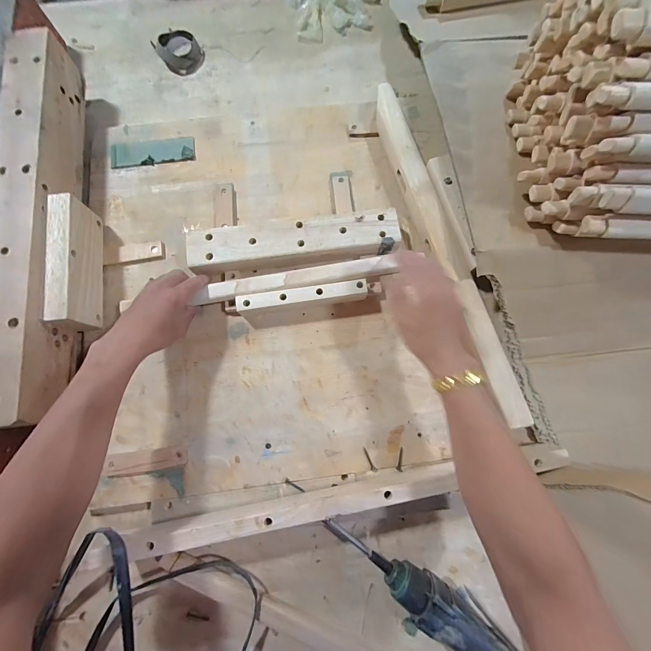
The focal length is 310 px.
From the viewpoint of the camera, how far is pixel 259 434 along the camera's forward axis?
0.416 m

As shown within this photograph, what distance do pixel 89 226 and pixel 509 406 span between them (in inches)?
24.53

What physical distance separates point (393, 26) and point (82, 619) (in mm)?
1076

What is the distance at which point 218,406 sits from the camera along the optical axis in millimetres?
422

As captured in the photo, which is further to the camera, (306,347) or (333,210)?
(333,210)

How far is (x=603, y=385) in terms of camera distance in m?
0.413

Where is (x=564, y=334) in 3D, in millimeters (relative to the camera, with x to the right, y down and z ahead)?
(340, 13, 435)

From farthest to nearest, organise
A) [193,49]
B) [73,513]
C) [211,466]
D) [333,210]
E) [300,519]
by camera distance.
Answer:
[193,49], [333,210], [211,466], [300,519], [73,513]

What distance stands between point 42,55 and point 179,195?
0.263 m

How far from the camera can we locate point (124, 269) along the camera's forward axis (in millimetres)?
462

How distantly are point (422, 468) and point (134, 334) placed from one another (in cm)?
39.2

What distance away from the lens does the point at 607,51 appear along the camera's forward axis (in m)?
0.303

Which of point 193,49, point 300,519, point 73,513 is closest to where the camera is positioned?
point 73,513

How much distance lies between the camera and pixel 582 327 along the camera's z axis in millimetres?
435

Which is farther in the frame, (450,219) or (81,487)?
(450,219)

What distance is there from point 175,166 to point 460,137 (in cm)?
44.9

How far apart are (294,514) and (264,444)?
0.096 metres

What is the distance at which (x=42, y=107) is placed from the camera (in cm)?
43.0

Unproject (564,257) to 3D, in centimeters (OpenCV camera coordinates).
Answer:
(31.7, -9.0, 40.4)

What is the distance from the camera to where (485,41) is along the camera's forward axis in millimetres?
528

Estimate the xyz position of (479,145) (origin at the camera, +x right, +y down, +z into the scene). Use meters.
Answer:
(0.221, -0.258, 0.438)

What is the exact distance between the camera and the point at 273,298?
1.380ft

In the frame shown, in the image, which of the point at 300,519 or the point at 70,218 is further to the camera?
the point at 70,218
